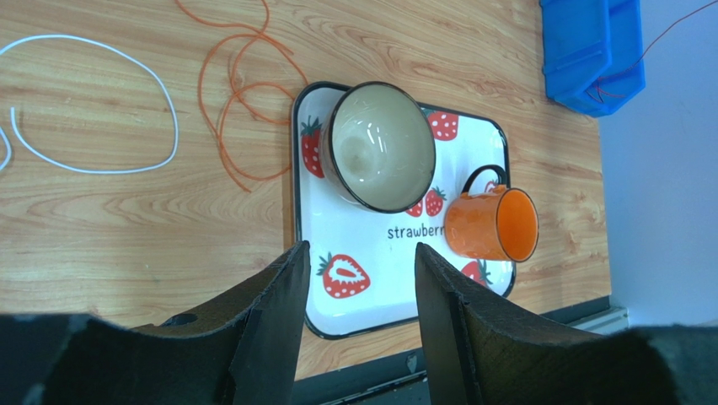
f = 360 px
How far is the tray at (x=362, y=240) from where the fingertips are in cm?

From the fingertips, the distance to the tray comes to 26.1 centimetres.

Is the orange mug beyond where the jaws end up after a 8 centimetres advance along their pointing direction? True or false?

true

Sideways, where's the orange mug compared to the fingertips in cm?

To line the gripper up with the orange mug, it needs to move 14.7 centimetres to the right.

